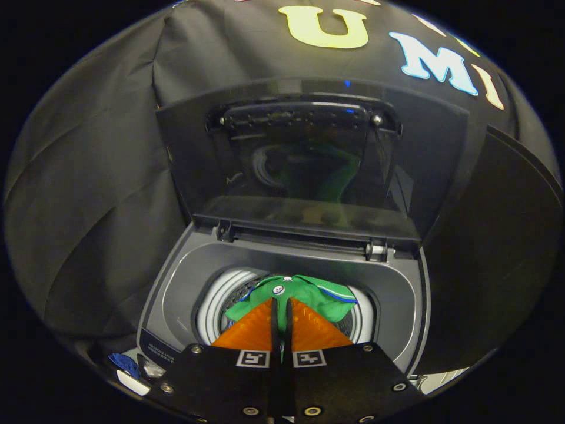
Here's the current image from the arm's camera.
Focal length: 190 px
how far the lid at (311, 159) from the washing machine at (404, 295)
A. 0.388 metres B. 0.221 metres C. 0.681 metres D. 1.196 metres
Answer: B. 0.221 metres
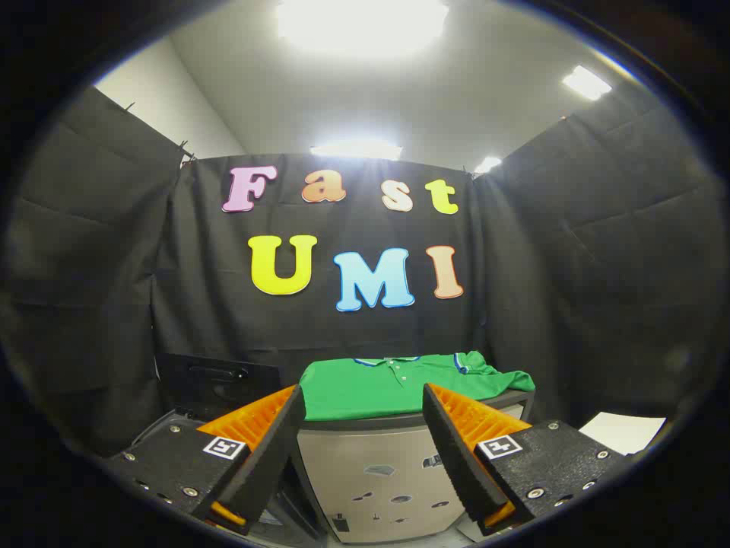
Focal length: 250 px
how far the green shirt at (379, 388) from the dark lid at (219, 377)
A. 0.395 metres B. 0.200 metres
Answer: A. 0.395 metres
